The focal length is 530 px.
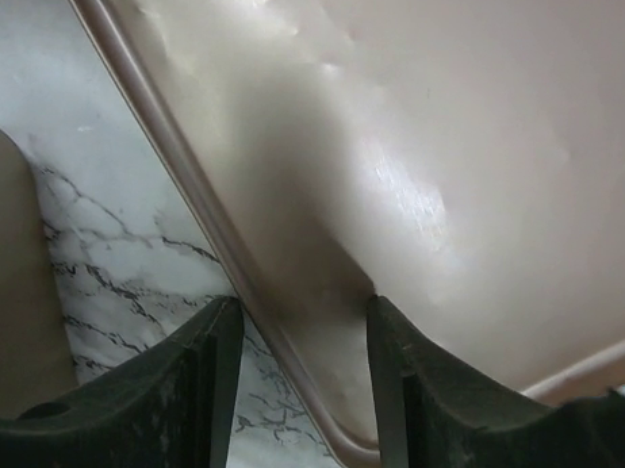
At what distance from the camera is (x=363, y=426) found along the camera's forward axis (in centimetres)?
17.0

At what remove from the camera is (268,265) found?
0.15 metres

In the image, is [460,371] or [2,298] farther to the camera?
[2,298]

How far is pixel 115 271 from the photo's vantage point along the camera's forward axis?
147 mm

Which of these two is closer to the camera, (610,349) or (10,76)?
(10,76)

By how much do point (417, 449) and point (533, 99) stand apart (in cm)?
11.2

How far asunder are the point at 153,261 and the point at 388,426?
8.2 centimetres

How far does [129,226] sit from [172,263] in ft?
0.05

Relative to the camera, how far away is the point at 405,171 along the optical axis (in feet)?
0.48

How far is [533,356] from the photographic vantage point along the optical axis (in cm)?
17.0

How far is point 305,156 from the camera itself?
0.14 meters

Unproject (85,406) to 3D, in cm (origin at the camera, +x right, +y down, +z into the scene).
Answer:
(-3.1, 2.4, 7.2)

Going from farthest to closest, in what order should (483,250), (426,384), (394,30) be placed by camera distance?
(483,250)
(394,30)
(426,384)

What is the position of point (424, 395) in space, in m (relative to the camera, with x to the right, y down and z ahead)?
(0.016, 0.024, 0.076)

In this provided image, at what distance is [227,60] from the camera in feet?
0.44

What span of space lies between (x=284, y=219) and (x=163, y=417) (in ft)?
0.26

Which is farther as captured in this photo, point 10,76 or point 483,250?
point 483,250

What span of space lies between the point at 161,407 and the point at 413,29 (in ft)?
0.36

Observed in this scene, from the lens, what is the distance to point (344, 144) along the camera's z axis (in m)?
0.14

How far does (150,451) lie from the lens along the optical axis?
0.07 metres

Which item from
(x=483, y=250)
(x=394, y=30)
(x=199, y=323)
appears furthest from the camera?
(x=483, y=250)

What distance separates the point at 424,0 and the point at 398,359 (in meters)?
0.09

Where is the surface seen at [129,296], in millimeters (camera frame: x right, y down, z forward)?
(-51, 18, 149)
